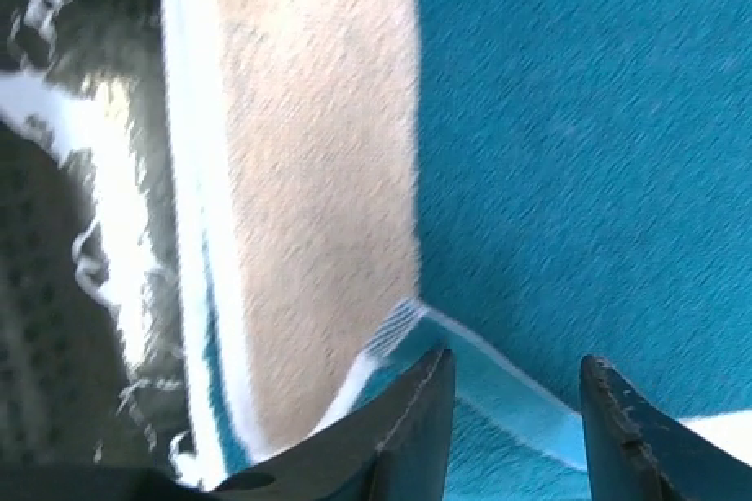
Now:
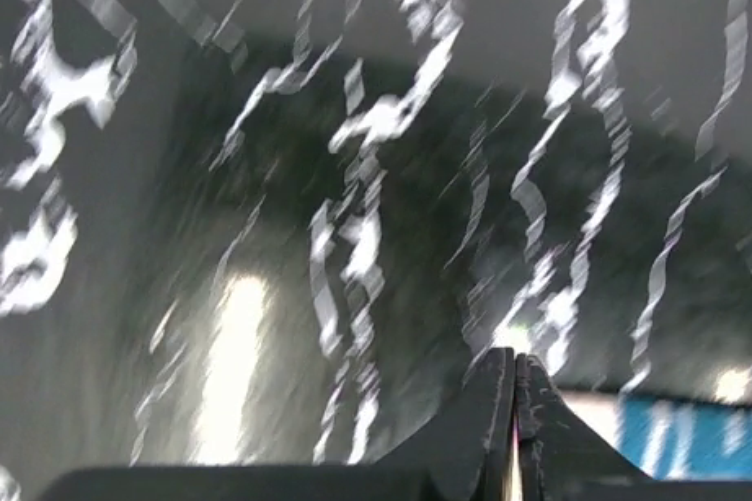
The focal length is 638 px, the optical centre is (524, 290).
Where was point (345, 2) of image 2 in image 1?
out of view
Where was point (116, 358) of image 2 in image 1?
out of view
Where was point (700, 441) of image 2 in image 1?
out of view
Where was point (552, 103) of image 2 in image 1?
out of view
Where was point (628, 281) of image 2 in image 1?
out of view
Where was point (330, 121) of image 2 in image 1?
out of view
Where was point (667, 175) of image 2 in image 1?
out of view
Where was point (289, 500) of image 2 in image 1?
on the gripper
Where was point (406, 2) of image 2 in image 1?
out of view
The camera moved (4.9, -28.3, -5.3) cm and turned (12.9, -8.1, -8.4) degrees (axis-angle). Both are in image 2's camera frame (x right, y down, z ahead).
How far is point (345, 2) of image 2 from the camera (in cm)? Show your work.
Match in image 1: out of view, so can't triangulate
Estimated depth ~ 18.6 cm
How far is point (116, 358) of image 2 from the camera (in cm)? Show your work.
Match in image 1: out of view, so can't triangulate
Estimated depth ~ 18.7 cm
